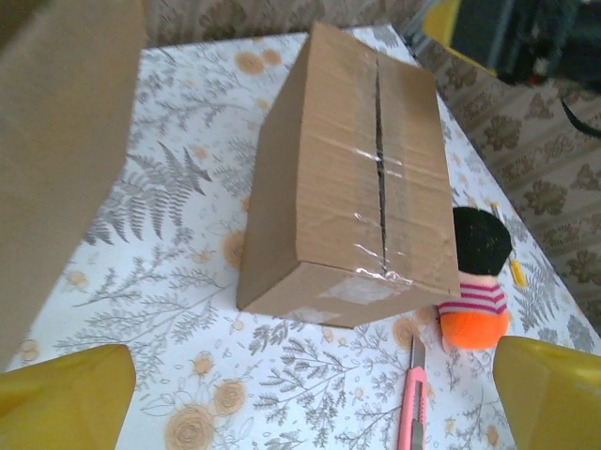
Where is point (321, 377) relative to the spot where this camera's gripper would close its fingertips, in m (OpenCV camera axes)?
(0.017, 0.122, 0.283)

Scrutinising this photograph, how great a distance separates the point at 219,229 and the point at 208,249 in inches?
1.04

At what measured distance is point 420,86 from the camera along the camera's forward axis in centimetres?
35.0

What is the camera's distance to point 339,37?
329 mm

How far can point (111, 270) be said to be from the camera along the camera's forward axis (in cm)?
33.0

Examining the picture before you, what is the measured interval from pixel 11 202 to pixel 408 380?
0.40 m

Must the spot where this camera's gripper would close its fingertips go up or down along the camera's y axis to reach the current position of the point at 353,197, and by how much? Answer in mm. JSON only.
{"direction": "up", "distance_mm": 55}

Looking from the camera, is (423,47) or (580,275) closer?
(580,275)

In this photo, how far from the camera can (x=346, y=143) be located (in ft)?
0.94

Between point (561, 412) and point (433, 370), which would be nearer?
point (561, 412)

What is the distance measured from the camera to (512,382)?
0.281ft

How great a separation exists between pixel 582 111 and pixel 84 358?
719 millimetres

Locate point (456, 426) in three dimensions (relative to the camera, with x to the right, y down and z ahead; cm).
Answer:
(17.9, 23.5, 42.3)

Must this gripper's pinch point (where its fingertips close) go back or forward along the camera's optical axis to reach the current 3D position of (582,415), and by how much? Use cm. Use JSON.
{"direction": "back", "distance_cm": 2.9}

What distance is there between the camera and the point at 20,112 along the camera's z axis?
5.68 inches

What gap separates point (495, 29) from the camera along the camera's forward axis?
0.810ft

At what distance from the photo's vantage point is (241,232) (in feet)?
1.31

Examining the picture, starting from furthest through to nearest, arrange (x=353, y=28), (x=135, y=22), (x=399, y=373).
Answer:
(x=353, y=28), (x=399, y=373), (x=135, y=22)

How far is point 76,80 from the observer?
17.2cm

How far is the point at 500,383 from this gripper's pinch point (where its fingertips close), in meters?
0.05

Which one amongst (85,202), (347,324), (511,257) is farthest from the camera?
(511,257)

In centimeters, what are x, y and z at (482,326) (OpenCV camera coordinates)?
(20.3, 11.5, 41.4)

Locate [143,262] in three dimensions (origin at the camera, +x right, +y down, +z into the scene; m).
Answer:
(-0.152, 0.035, 0.344)

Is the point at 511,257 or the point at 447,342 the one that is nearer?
the point at 447,342

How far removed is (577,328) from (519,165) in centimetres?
29.3

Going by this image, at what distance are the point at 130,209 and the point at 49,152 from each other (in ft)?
0.60

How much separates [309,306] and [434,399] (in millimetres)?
224
